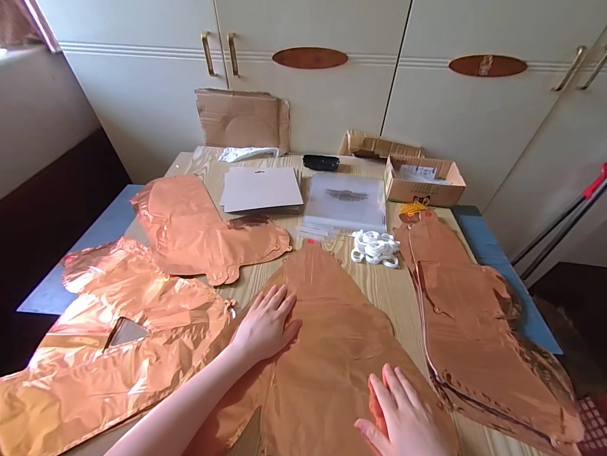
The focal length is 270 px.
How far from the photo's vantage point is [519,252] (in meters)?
1.17

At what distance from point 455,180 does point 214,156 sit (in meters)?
0.73

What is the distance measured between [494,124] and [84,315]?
45.10 inches

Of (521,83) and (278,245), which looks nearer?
(278,245)

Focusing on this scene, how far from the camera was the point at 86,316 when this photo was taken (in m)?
0.48

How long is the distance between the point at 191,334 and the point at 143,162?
0.85 meters

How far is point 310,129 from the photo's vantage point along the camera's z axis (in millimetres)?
859

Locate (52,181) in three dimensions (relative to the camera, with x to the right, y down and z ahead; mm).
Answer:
(-866, -162, 927)

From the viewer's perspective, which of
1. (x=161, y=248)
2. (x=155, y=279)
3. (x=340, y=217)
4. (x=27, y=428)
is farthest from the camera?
(x=340, y=217)

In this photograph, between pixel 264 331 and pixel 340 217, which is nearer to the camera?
pixel 264 331

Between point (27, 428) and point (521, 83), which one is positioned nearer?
point (27, 428)

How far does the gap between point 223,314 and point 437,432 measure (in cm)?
36.3

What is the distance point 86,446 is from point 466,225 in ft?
2.78

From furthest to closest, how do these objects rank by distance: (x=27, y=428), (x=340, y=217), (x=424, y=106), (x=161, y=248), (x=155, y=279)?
(x=424, y=106) > (x=340, y=217) > (x=161, y=248) > (x=155, y=279) > (x=27, y=428)

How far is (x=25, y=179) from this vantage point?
0.87m

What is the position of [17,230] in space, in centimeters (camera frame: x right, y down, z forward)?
(-87.1, 0.8, 81.7)

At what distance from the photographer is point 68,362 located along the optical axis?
0.43m

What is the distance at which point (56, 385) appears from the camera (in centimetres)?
40.7

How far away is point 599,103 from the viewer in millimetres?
837

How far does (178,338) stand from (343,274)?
0.33m

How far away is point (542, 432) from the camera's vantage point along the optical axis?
15.01 inches

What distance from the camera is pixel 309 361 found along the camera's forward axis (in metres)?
0.44

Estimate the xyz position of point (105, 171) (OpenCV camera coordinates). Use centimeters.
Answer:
(-82.8, -23.5, 112.2)
